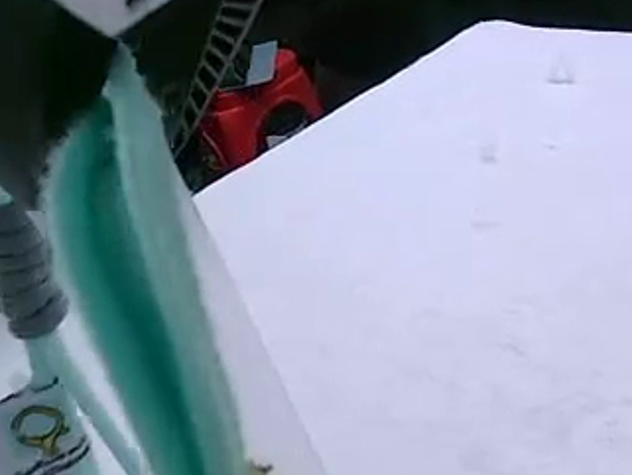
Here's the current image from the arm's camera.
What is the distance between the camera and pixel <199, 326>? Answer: 0.116 m.
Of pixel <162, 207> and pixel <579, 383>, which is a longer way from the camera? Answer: Pixel <579, 383>.
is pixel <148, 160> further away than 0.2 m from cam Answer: No.
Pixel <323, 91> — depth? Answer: 2.002 m.
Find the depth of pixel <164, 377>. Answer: 0.113 m.
